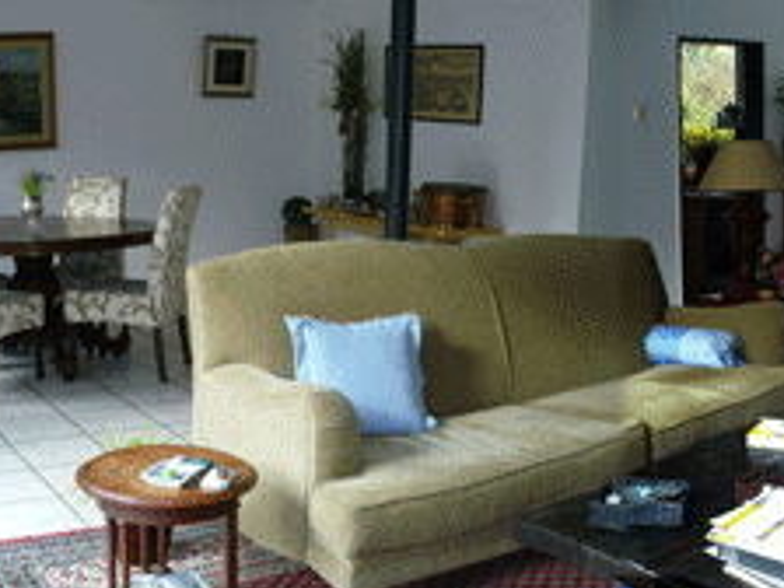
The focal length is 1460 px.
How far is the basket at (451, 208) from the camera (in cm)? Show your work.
Opposite edges: (416, 202), (485, 207)
Actual size ≈ 37.1 cm
Apparent size = sqrt((485 - 416)^2 + (207 - 202)^2) = 69 px
Distance = focal length * actual size / apparent size = 1460 * 37.1 / 69 = 785.0 cm
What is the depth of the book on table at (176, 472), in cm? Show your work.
Opposite edges: (141, 472), (209, 472)
Actual size ≈ 16.4 cm
Apparent size = 209 - 141 = 68 px
Distance = focal length * actual size / apparent size = 1460 * 16.4 / 68 = 352.1 cm
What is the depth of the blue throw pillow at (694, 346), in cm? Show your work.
Opposite edges: (643, 344), (742, 349)
Actual size ≈ 35.1 cm
Apparent size = sqrt((742 - 643)^2 + (349 - 344)^2) = 99 px
Distance = focal length * actual size / apparent size = 1460 * 35.1 / 99 = 517.6 cm
